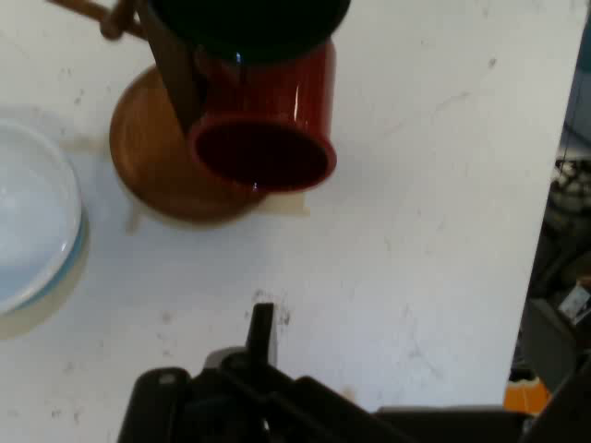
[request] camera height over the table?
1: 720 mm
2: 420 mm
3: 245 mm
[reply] 2
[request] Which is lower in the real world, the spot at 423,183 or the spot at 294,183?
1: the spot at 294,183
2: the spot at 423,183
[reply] 2
